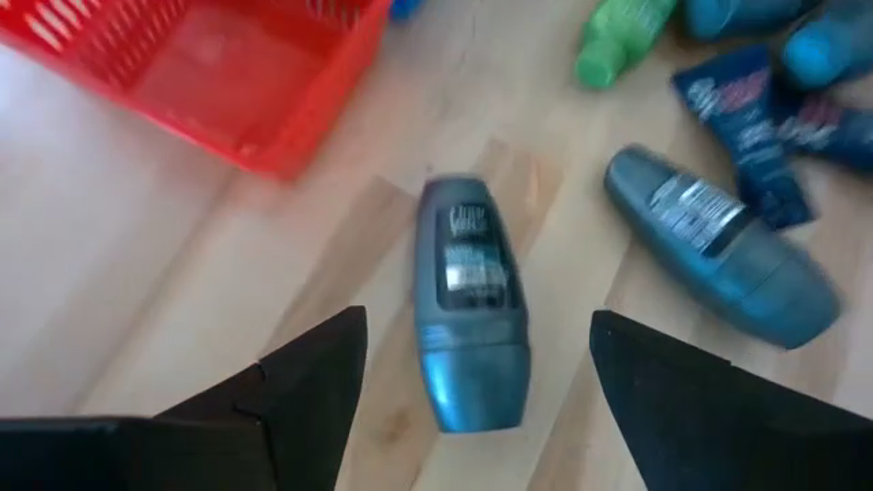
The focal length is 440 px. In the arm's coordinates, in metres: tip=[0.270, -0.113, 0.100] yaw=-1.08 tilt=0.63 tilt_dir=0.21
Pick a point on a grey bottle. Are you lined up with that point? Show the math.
Grey bottle: pixel (469, 300)
Where the gripper would land if lowered straight down: (432, 340)
Offset right in the picture ≈ 0.014 m
Offset up in the picture ≈ 0.015 m
Picture right, in the arm's axes = (cos(yaw), sin(yaw)) = (cos(-1.08), sin(-1.08)) = (0.471, -0.882)
Picture up, in the arm's axes = (-sin(yaw), cos(yaw)) = (0.882, 0.471)
Move = offset right * picture right + offset up * picture up = 0.014 * (0.471, -0.882) + 0.015 * (0.882, 0.471) = (0.020, -0.005) m
Target = tip + move = (0.270, -0.113) + (0.020, -0.005) = (0.290, -0.118) m
Distance to move = sqrt(0.020^2 + (-0.005)^2) = 0.021 m
Lined up (within 0.02 m)? 0.021 >= 0.02, so no
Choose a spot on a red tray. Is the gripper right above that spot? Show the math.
Red tray: pixel (217, 75)
Where the gripper would land if lowered straight down: (432, 340)
Offset right in the picture ≈ -0.103 m
Offset up in the picture ≈ 0.129 m
Picture right, in the arm's axes = (cos(yaw), sin(yaw)) = (cos(-1.08), sin(-1.08)) = (0.471, -0.882)
Picture up, in the arm's axes = (-sin(yaw), cos(yaw)) = (0.882, 0.471)
Move = offset right * picture right + offset up * picture up = -0.103 * (0.471, -0.882) + 0.129 * (0.882, 0.471) = (0.065, 0.152) m
Target = tip + move = (0.270, -0.113) + (0.065, 0.152) = (0.335, 0.039) m
Distance to move = sqrt(0.065^2 + 0.152^2) = 0.165 m
Lined up (within 0.02 m)? 0.165 >= 0.02, so no
